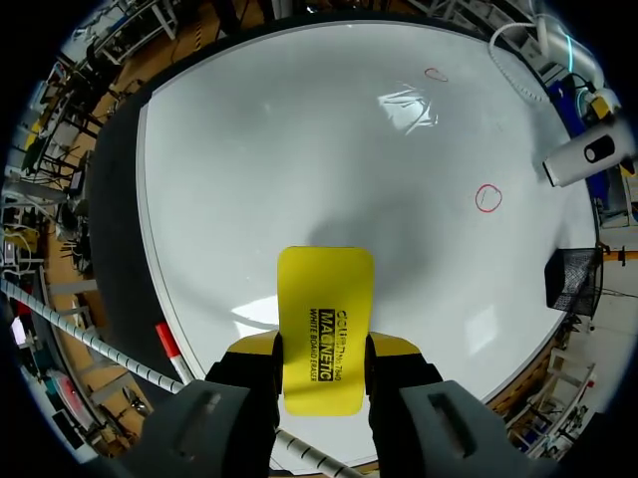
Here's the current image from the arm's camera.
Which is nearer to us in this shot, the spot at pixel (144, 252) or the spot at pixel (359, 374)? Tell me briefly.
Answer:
The spot at pixel (359, 374) is nearer.
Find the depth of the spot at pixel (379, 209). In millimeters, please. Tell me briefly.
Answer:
167 mm, roughly.
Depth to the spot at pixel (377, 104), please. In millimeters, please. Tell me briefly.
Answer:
The spot at pixel (377, 104) sits about 171 mm away.
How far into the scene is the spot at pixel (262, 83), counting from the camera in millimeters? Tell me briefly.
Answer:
The spot at pixel (262, 83) sits about 171 mm away.
